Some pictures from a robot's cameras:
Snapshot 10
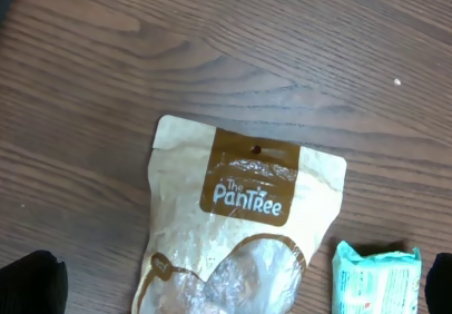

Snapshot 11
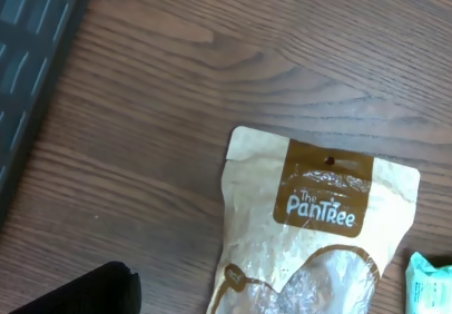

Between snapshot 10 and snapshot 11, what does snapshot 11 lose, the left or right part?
right
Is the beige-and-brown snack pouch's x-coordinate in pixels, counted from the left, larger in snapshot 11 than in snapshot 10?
yes
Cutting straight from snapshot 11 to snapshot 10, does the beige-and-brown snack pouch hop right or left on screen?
left
